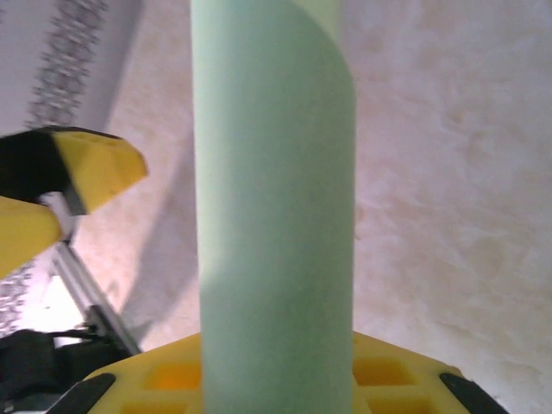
pixel [137, 285] → pixel [490, 339] length (centimeters)	42.4
pixel [149, 335] camera range (centimeters)	44.1
pixel [5, 189] distance from lens (centimeters)	20.0
nearer of pixel [502, 301] and pixel [55, 66]	pixel [502, 301]
pixel [490, 339] range from camera (centimeters)	20.7
estimated 3D distance, pixel [5, 189] to pixel [458, 260] (centimeters)	28.7
camera proximity pixel [458, 260] vs pixel [137, 285]	pixel [458, 260]
